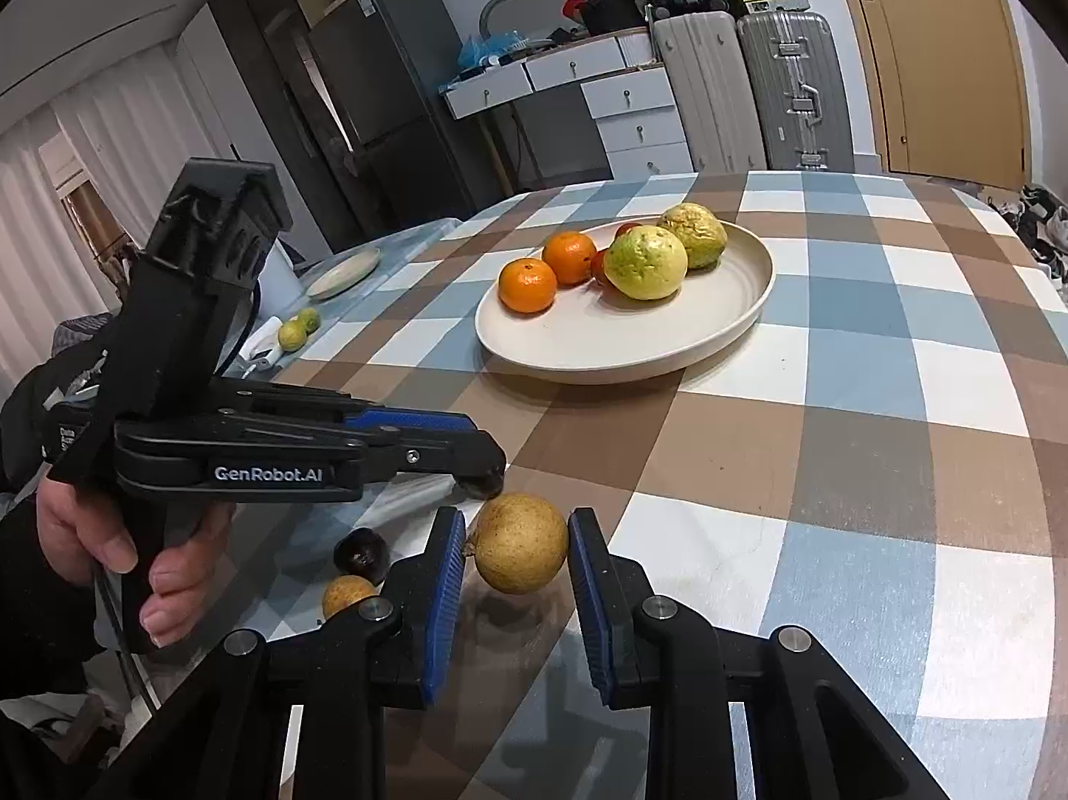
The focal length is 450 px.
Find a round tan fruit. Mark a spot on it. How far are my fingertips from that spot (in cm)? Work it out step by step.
Where the fingertips would meet: at (517, 538), depth ≈ 12.9 cm
Round tan fruit: at (519, 543), depth ≈ 11.2 cm
Forward = object depth - fingertip depth = 11.2 - 12.9 = -1.7 cm
Right of the fingertips ≈ 0.0 cm
Down from the fingertips ≈ -0.4 cm
Distance = √(forward² + right² + down²) = √((-1.7)² + 0.0² + (-0.4)²) = 1.7 cm
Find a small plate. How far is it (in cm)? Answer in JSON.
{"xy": [344, 272], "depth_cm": 96.3}
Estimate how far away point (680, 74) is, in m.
1.221
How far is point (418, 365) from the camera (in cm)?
33.9
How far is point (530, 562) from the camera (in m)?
0.111
